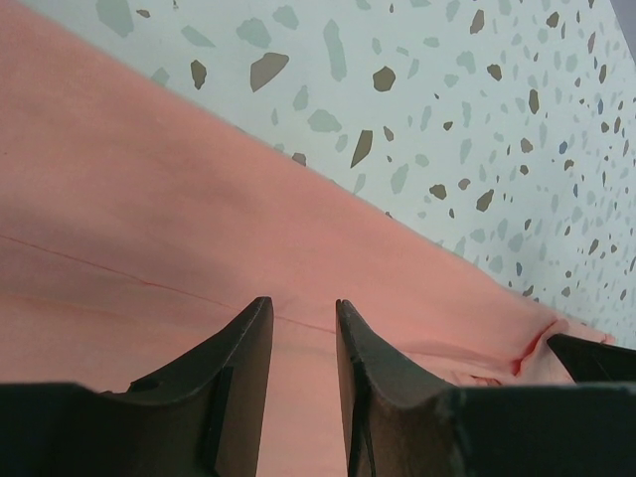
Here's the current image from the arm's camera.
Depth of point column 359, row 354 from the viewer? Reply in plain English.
The distance between the camera and point column 359, row 354 comes out to 9.0 cm.
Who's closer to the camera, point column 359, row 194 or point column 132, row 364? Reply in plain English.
Between point column 359, row 194 and point column 132, row 364, the one closer to the camera is point column 132, row 364.
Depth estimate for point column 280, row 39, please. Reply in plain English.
By my estimate, point column 280, row 39 is 19.9 cm from the camera.
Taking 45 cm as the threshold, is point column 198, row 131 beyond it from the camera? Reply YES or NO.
NO
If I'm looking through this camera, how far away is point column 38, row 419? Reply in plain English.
Looking through the camera, point column 38, row 419 is about 3.1 cm away.
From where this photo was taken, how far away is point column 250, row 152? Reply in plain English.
The depth of point column 250, row 152 is 20.0 cm.
